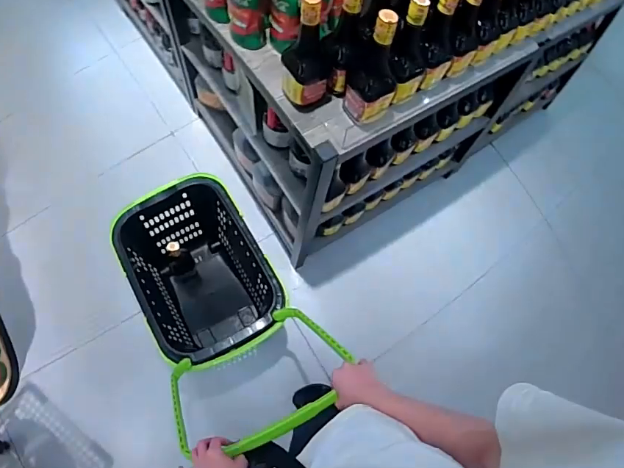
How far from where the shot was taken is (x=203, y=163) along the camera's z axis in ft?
5.96

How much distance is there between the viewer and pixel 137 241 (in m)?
1.35

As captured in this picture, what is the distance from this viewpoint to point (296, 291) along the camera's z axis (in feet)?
5.63

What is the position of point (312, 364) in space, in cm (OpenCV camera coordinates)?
(1.4, 46.9, 159.3)

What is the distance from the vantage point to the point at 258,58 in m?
0.96

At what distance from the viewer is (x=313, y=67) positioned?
824mm

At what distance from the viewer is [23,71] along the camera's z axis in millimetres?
2037

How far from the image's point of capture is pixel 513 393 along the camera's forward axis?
1.123 feet

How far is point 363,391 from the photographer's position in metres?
0.71

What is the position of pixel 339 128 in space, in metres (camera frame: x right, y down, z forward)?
(0.061, -0.212, 0.903)

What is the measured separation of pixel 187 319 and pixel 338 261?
59.1 cm

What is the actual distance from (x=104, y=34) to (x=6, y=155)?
846mm

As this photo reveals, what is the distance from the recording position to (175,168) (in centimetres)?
181.0

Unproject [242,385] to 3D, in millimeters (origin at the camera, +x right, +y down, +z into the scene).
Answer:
(-233, 548, 1555)
